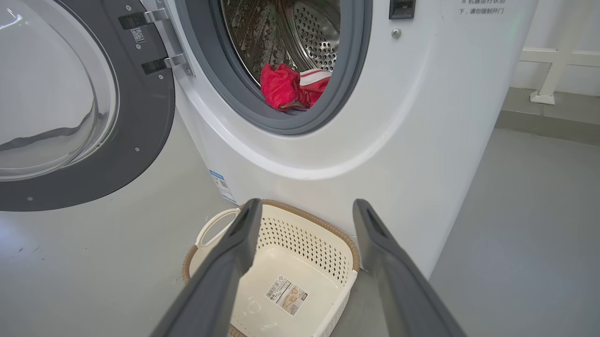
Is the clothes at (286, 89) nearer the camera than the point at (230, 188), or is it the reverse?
It looks like the clothes at (286, 89) is nearer.
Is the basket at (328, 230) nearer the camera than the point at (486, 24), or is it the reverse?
It looks like the point at (486, 24) is nearer.
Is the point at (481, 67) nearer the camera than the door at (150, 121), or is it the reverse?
It looks like the point at (481, 67) is nearer.
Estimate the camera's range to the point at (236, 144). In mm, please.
Roughly 480 mm.
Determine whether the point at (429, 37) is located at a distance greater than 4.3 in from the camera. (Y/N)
Y
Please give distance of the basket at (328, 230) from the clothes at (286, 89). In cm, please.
Around 26.7 cm.
